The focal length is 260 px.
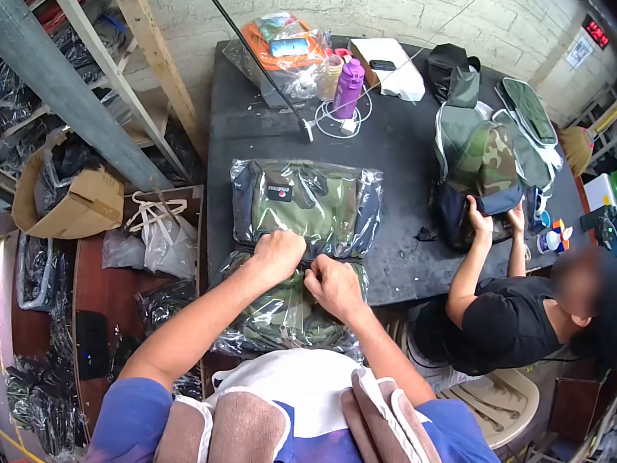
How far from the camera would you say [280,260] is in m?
0.43

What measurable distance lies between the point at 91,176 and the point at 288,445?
0.88m

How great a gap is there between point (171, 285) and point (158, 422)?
121.8 centimetres

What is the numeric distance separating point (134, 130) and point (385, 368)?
1478 millimetres

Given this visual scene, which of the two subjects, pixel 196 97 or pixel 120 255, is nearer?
pixel 120 255

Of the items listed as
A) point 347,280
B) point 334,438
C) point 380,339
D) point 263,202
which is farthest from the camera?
point 263,202

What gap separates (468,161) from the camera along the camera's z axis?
21.27 inches

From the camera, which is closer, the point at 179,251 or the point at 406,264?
the point at 406,264

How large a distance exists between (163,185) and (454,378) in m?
1.35

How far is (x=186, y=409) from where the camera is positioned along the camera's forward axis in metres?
0.19

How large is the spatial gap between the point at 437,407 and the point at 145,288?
1.47m

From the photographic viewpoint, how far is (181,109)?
921 mm

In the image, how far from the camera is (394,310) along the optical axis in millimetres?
1053

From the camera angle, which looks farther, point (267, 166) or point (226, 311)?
point (267, 166)

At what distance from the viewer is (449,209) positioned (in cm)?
67.2

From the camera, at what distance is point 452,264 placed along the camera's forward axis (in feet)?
2.46

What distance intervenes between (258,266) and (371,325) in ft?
0.76

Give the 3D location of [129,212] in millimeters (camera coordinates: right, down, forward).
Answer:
(-755, -91, 934)

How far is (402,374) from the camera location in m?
0.40

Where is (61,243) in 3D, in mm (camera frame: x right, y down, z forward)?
(-1267, 40, 914)

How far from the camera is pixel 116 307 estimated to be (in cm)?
102.8

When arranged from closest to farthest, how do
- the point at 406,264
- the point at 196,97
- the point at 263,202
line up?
the point at 263,202 → the point at 406,264 → the point at 196,97

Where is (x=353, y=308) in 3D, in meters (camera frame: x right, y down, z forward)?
(0.083, 0.137, 0.462)
